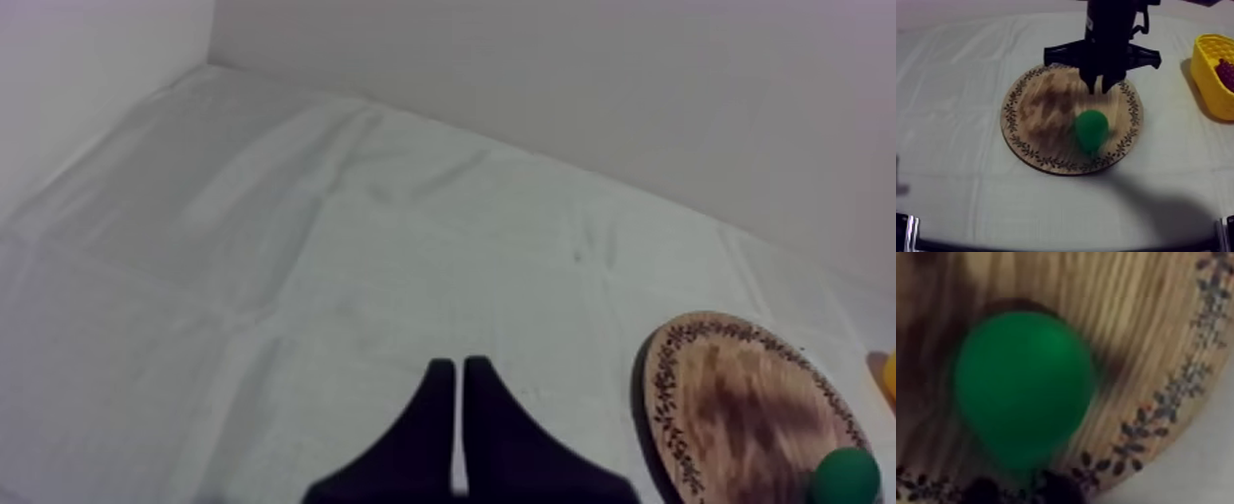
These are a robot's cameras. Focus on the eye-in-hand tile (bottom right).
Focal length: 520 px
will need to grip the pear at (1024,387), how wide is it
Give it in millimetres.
63 millimetres.
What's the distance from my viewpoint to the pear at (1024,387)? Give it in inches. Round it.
9 inches.
